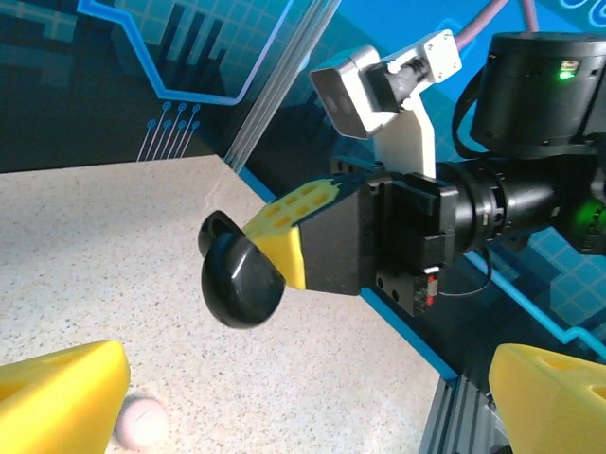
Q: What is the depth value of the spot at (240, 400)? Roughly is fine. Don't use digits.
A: forty-seven centimetres
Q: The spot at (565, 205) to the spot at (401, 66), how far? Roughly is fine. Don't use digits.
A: fifteen centimetres
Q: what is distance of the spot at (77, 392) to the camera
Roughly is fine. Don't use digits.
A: eight centimetres
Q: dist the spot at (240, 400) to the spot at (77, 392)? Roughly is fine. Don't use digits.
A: forty-three centimetres
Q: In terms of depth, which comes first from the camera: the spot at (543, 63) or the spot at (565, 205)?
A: the spot at (543, 63)
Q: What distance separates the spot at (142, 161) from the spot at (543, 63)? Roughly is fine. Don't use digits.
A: sixty-nine centimetres
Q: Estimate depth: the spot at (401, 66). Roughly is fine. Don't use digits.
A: seventeen centimetres
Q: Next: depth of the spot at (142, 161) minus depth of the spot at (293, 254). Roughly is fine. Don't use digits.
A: fifty-four centimetres
